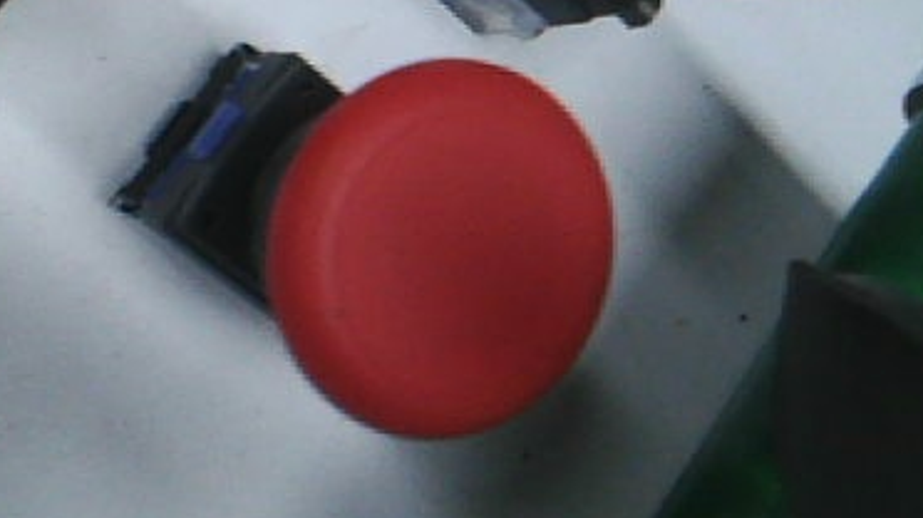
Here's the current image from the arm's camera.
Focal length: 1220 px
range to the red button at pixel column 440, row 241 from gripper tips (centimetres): 2
